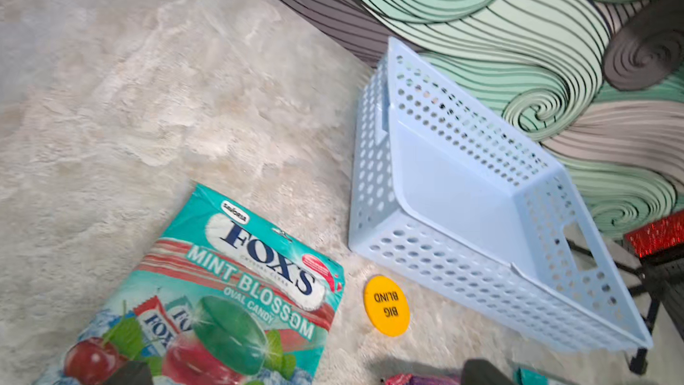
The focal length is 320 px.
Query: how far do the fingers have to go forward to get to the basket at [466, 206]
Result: The basket is 327mm ahead.
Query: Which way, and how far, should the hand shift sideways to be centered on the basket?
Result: From here, 222mm right.
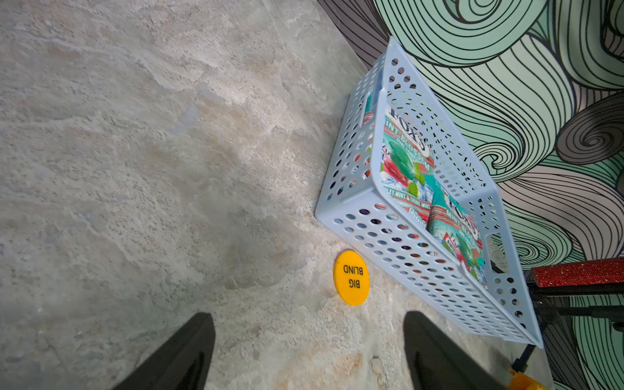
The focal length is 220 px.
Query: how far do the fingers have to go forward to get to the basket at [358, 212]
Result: The basket is 95mm ahead.
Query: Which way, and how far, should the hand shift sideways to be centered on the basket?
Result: From here, 42mm right.
